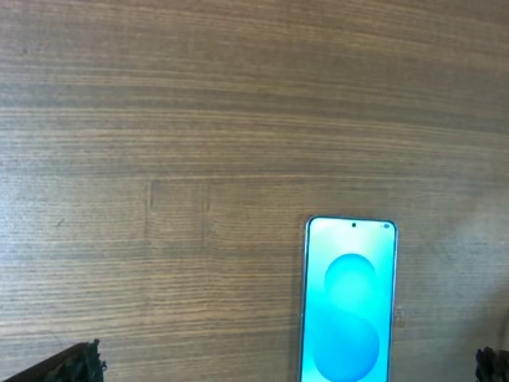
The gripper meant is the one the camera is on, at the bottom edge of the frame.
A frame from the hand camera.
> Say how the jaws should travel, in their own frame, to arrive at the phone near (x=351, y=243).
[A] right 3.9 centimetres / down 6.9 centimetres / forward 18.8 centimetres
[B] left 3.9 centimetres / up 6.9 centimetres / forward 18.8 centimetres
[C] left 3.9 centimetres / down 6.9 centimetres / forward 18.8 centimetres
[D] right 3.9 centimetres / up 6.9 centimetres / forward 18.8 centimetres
A
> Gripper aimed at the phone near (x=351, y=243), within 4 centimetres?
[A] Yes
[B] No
B
